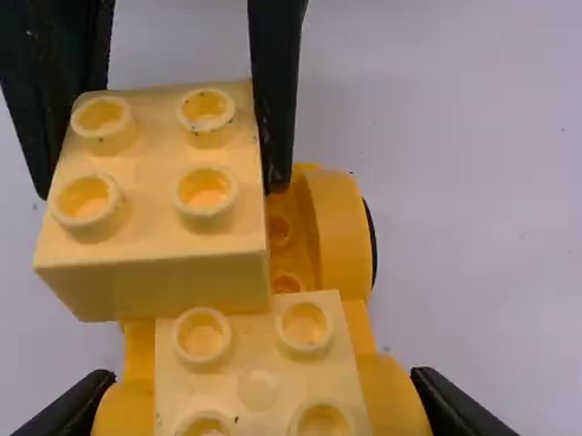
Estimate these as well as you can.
What horizontal-and-vertical displacement aligns the gripper with the yellow plastic block at (154,229)?

Left 1.6 centimeters, then up 4.3 centimeters.

Camera distance of the yellow plastic block at (154,229)?

6.6 centimeters.

